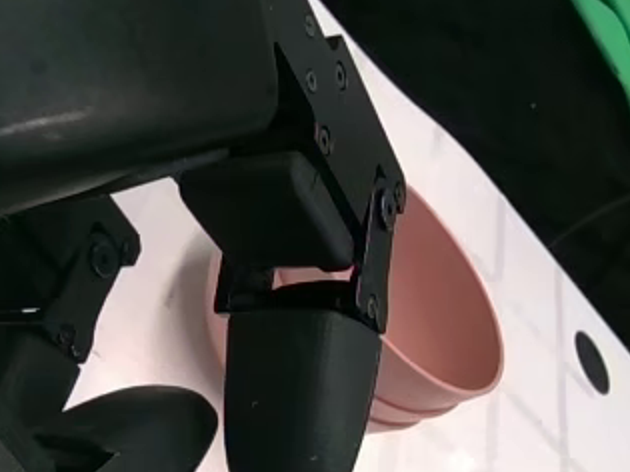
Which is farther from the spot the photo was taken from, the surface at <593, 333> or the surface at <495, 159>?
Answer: the surface at <495, 159>
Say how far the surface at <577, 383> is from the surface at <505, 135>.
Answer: 363 mm
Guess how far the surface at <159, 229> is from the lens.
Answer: 341 mm
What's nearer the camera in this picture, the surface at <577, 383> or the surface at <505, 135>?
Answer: the surface at <577, 383>
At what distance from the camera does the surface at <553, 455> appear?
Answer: 542 mm
